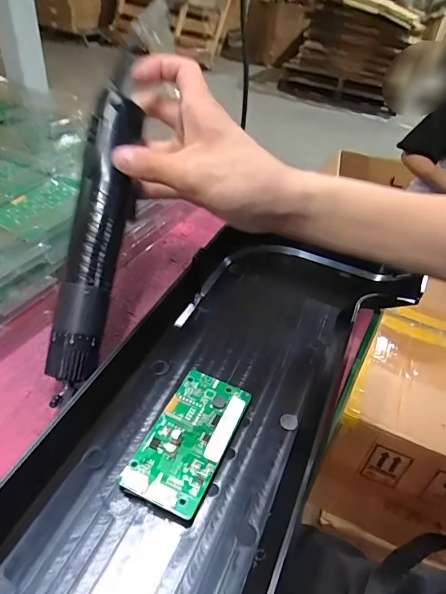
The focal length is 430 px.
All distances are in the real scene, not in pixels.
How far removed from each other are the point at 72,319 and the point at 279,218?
0.150 m

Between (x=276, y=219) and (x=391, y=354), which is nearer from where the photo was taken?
(x=276, y=219)

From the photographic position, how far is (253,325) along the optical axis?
367 millimetres

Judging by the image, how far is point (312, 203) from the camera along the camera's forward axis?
0.904 ft

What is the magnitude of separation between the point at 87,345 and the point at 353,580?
310 mm

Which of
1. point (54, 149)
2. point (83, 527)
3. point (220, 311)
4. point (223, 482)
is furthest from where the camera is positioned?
point (54, 149)

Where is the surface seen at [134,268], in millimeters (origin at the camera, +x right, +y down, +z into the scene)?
(-84, -28, 410)

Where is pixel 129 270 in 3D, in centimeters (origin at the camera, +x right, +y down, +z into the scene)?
(-8.8, -2.5, 40.6)

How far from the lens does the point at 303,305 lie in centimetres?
38.6

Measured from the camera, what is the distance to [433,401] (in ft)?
2.116

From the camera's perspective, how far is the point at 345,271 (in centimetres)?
43.0

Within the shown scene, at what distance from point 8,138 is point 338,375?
1.440 ft

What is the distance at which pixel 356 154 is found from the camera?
1780 millimetres

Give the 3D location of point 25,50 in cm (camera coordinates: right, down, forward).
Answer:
(-26.9, -33.5, 58.5)

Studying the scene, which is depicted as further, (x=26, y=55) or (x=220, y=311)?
(x=26, y=55)

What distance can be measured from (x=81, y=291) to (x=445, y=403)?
1.924ft

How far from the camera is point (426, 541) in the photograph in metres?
0.380

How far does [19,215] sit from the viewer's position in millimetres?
367

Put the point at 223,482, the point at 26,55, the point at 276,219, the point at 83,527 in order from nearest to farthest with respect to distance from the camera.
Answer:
the point at 83,527
the point at 223,482
the point at 276,219
the point at 26,55

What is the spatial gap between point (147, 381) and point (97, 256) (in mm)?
96

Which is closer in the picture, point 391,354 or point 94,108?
point 94,108

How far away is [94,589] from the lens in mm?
215

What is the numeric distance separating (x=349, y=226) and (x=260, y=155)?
0.079 metres
